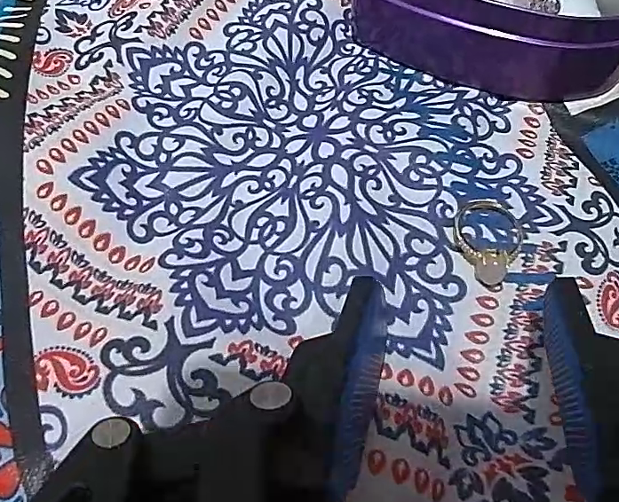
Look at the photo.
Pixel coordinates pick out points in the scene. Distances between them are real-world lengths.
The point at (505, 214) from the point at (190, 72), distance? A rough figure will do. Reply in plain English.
Measured point to point, the point at (505, 214) and the point at (190, 72) are 11cm apart.
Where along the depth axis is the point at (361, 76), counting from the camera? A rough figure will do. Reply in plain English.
Relative to the camera, the point at (361, 76) sits at a depth of 17cm.
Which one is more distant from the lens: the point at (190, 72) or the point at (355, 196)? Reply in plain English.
Of the two, the point at (190, 72) and the point at (355, 196), the farther is the point at (190, 72).
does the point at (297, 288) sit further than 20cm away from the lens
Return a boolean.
False
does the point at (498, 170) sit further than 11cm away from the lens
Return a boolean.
True
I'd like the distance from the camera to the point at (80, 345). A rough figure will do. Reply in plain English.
The distance between the lens and the point at (80, 345) is 11cm.
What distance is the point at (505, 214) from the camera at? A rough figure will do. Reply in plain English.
The point at (505, 214) appears at a camera distance of 15cm.
